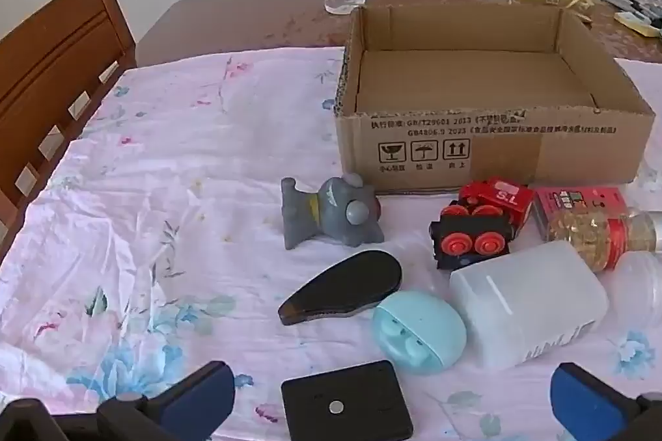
- Suppose the camera were aimed squarely at the red toy train. Which way, right or left, should it pan to center the capsule bottle at x=614, y=235?
- Right
- Suppose a tracker confused the two and placed the capsule bottle at x=614, y=235 at the grey toy's location. In the image, is its error toward the right or left?
- Left
